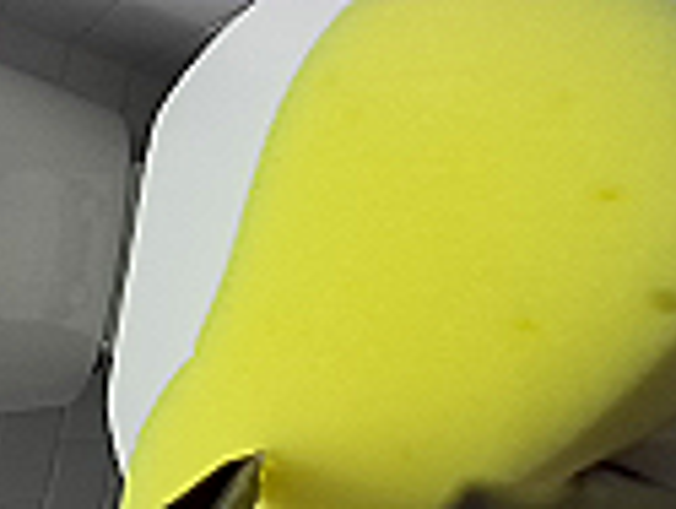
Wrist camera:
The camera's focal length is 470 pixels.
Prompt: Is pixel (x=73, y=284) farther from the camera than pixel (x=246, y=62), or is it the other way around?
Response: pixel (x=73, y=284)

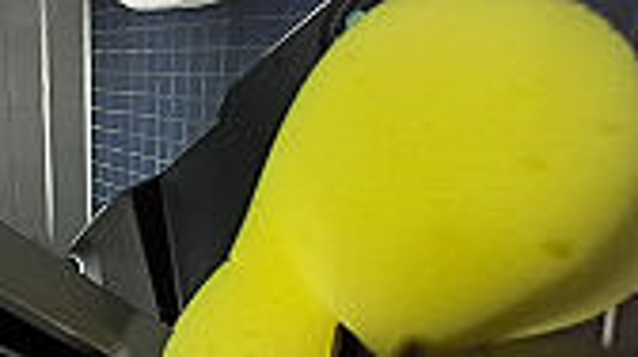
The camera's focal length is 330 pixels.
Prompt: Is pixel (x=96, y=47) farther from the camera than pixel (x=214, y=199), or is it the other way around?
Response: pixel (x=96, y=47)

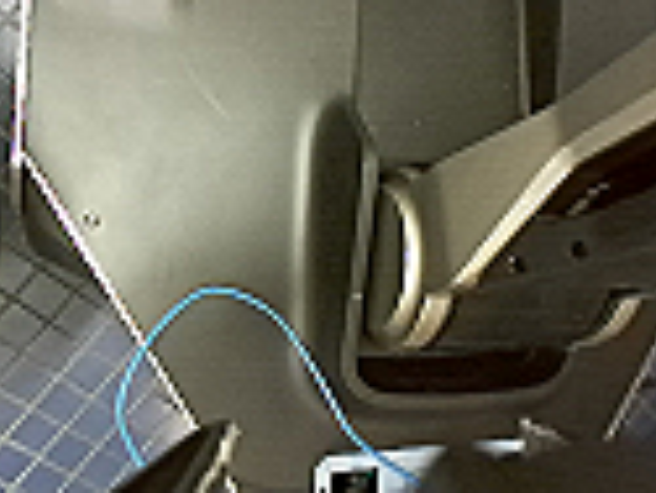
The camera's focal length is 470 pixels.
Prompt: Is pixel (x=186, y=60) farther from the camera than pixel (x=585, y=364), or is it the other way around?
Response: pixel (x=585, y=364)

